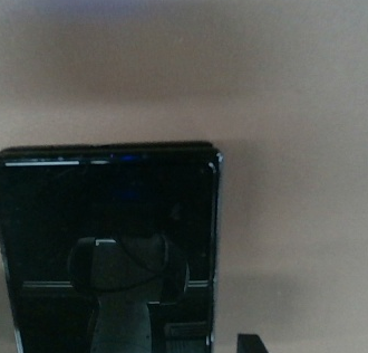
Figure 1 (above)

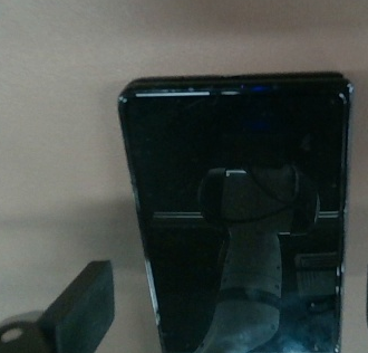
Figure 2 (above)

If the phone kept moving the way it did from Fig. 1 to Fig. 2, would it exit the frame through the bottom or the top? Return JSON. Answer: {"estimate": "the top"}
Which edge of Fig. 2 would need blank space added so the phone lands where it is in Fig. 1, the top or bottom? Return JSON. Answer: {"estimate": "top"}
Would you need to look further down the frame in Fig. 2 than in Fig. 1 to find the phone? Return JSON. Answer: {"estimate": "no"}
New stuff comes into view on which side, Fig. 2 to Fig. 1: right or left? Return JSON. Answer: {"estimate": "right"}
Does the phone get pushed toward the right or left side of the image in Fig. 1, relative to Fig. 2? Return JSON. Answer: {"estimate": "left"}
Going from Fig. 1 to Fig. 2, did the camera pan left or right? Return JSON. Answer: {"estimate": "left"}
